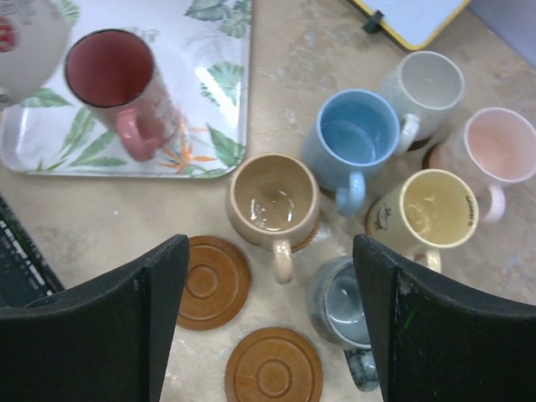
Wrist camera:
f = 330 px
Question: Identify the pink mug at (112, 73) and give its position relative to the camera as x, y, z in millimetres, using the axes x right, y down, z forward.
Answer: -185, -152, 374

